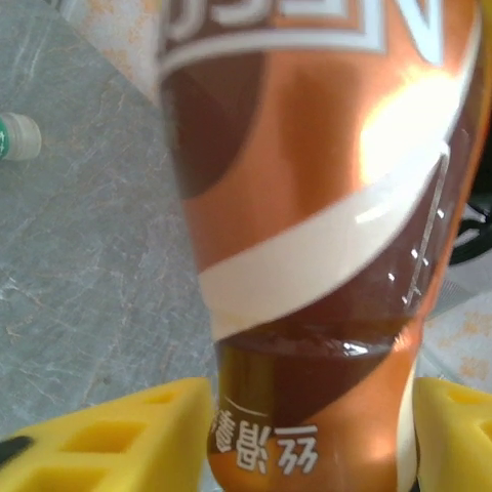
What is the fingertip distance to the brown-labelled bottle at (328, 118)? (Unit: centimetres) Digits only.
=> 6.7
